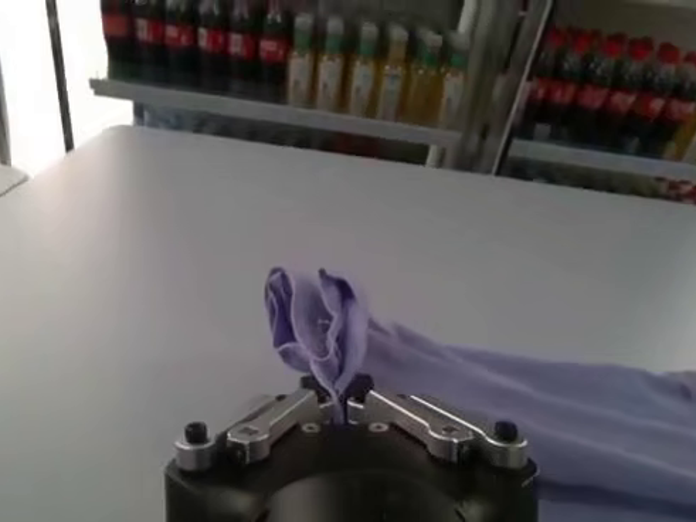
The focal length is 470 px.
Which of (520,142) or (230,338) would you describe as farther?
(520,142)

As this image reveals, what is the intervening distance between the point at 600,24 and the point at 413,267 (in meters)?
1.342

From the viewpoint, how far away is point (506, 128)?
1.047 meters

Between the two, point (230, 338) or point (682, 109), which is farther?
point (682, 109)

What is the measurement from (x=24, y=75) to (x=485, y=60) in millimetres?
1613

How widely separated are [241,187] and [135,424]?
0.311m

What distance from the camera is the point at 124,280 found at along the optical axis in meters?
0.325

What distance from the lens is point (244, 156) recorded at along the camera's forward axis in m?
0.573

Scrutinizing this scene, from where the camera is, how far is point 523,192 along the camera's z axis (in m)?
0.632

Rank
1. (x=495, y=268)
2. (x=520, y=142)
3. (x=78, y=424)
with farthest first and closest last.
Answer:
1. (x=520, y=142)
2. (x=495, y=268)
3. (x=78, y=424)

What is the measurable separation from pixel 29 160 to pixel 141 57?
1070 millimetres

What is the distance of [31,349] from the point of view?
0.837ft

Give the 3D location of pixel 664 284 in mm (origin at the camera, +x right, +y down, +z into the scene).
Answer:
(304, 23, 478)

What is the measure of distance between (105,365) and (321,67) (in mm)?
971

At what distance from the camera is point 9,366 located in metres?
0.241

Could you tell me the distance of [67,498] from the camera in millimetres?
191

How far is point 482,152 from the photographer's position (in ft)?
3.551

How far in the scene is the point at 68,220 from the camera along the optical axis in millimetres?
379

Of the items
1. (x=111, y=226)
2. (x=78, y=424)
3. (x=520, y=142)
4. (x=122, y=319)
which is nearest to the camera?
(x=78, y=424)

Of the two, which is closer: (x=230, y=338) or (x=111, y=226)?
(x=230, y=338)

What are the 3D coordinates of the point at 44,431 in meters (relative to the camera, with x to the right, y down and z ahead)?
(-0.149, 0.084, 0.214)

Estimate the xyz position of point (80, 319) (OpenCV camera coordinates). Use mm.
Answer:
(-171, 37, 283)

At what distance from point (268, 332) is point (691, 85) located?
1272 millimetres
